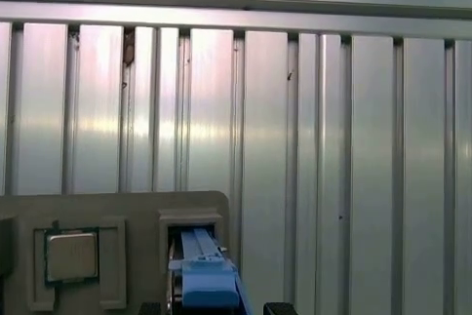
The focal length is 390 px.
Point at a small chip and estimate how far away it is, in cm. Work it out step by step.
Position in the image: (70, 252)
Edges: (46, 258), (97, 257)
Size in pixels = sqrt((97 - 46)^2 + (258 - 257)^2) = 51 px
Physical size ≈ 3.2 cm
Distance = focal length * physical size / size in pixels = 390 * 3.2 / 51 = 24.5 cm
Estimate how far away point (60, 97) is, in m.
0.276
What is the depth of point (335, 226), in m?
0.282
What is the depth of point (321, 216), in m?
0.282
